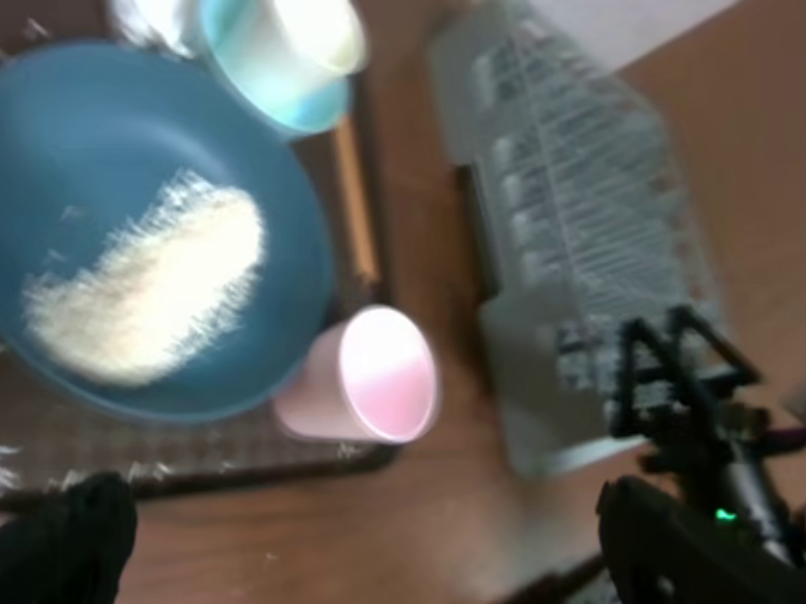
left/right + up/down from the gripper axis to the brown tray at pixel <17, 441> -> Left by 15.9 cm / down by 9.3 cm.
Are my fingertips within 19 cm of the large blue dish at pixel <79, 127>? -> No.
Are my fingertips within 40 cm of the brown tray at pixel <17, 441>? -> Yes.
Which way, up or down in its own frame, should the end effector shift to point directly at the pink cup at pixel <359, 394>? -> Down.
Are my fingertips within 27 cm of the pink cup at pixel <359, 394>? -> Yes.
